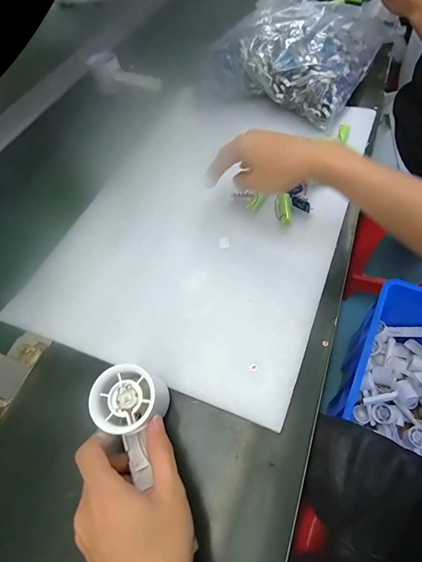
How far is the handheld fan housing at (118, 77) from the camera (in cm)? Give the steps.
Edge pixels: (96, 84), (161, 80)
True span ≈ 13.5 cm
Span in pixels = √((161 - 96)² + (84 - 80)²) = 65 px
Focal length ≈ 310 px
Distance from the camera = focal length × true span / span in pixels = 310 × 13.5 / 65 = 64.4 cm
